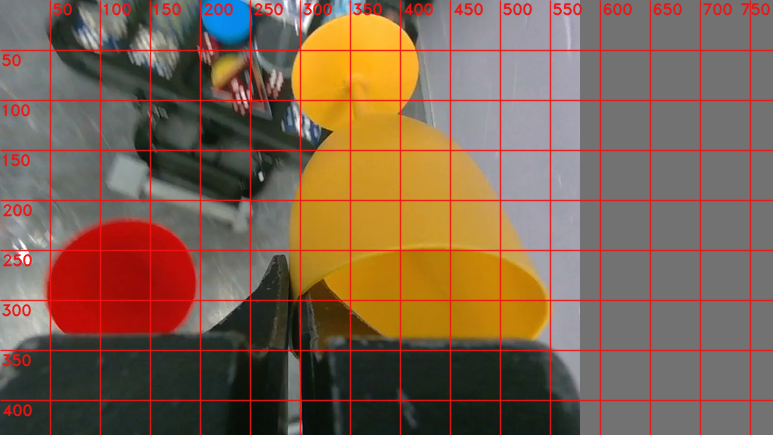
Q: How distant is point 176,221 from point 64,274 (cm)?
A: 17.4
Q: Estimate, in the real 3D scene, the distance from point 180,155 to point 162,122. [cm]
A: 3.6
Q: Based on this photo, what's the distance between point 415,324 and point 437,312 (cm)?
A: 1.0
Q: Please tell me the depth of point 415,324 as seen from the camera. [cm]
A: 14.7
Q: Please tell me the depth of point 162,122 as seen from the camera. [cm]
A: 38.5
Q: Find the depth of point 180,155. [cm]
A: 39.5
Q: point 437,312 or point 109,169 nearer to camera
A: point 437,312
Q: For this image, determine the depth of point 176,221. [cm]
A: 41.0
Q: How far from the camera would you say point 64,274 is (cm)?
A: 23.9
